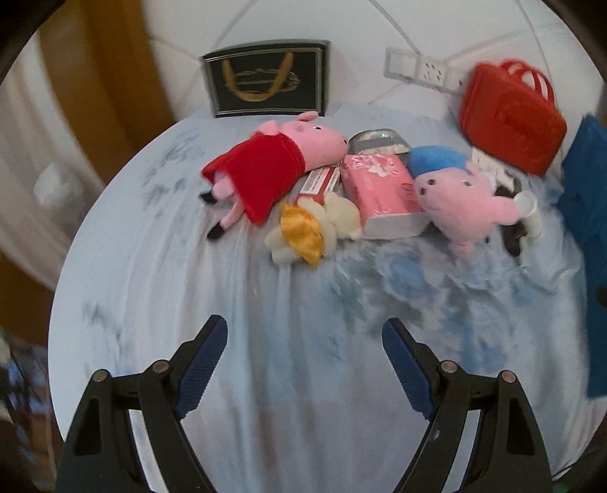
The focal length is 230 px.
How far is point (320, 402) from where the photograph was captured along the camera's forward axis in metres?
0.196

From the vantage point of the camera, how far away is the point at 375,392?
0.201 metres

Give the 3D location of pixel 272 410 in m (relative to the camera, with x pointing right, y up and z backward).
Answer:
(-0.032, -0.147, -0.190)

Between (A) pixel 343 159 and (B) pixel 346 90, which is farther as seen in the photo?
(B) pixel 346 90

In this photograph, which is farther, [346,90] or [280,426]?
[346,90]

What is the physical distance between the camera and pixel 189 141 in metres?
0.451

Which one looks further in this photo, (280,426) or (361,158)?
(361,158)

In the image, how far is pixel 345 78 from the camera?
0.478 m

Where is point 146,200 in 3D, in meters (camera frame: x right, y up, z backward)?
(-0.285, 0.103, -0.345)

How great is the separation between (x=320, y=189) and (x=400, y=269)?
14.0 cm

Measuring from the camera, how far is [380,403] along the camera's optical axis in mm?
194

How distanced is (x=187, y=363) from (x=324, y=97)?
0.537 meters

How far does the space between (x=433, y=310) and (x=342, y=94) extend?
0.571 metres

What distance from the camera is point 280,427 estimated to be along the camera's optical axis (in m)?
0.181

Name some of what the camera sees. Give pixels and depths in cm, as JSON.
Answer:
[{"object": "toys", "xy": [266, 167], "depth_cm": 28.4}]

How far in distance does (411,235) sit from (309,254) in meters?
0.142

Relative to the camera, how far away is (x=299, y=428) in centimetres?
18.1

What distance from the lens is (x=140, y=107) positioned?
45.6 centimetres
